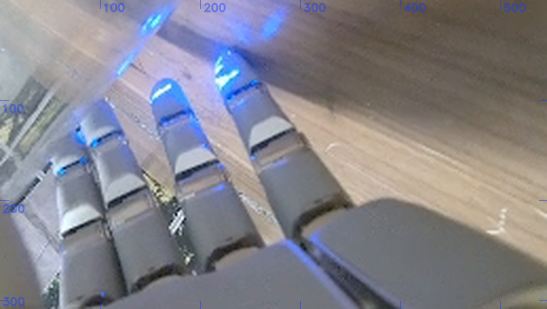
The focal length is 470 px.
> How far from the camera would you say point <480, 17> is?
Approximately 9.1 centimetres.
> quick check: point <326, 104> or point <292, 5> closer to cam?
Point <292, 5>.
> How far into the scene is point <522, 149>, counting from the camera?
Approximately 11.1 centimetres.
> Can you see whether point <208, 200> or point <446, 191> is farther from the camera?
The more distant is point <446, 191>.
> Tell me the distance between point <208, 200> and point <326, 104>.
About 4.3 centimetres apart.
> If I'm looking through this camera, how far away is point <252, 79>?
Somewhere near 13.7 centimetres.
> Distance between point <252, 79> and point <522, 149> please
Close to 6.3 centimetres.
